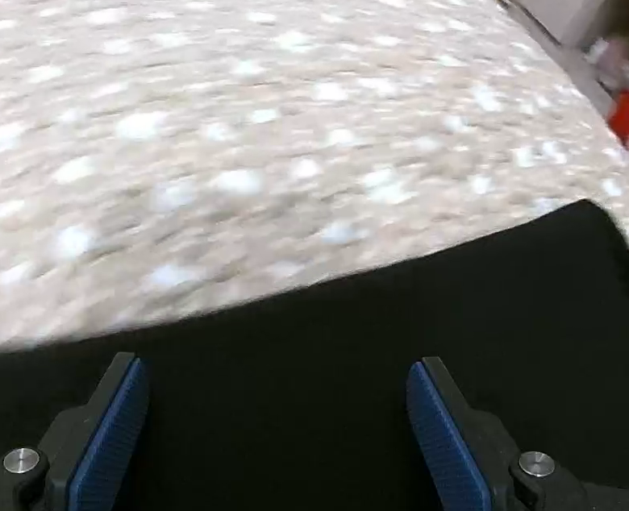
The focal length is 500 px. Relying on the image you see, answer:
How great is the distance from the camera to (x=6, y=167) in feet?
0.529

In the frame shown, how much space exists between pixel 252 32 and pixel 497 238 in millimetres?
157

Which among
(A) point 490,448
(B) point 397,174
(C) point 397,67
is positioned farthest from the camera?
(C) point 397,67

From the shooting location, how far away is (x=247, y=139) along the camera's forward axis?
195 millimetres

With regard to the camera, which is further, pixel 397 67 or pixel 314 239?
pixel 397 67

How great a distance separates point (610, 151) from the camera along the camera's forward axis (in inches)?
10.32

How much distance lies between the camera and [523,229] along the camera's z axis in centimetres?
18.0

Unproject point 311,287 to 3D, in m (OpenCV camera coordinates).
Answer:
(-0.001, 0.010, 0.152)

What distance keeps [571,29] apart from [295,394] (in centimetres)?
162.1

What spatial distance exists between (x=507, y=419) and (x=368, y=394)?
46 mm

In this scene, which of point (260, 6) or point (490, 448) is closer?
point (490, 448)

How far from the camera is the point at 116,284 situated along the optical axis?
0.491 feet

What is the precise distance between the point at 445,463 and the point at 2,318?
0.435 feet

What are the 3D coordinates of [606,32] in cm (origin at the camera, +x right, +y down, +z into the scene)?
(96.4, -71.2, 129.9)

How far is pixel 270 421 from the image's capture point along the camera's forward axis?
0.129 m

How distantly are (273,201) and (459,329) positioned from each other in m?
0.080

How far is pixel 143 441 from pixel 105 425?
0.038 metres

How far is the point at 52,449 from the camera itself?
0.075m

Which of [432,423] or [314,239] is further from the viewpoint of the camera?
[314,239]

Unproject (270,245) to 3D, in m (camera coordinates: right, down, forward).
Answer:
(-0.015, -0.003, 0.171)

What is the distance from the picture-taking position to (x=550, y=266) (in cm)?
17.2

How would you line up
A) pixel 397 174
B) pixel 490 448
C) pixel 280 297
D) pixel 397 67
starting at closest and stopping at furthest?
pixel 490 448
pixel 280 297
pixel 397 174
pixel 397 67

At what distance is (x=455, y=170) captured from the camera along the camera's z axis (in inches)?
8.40
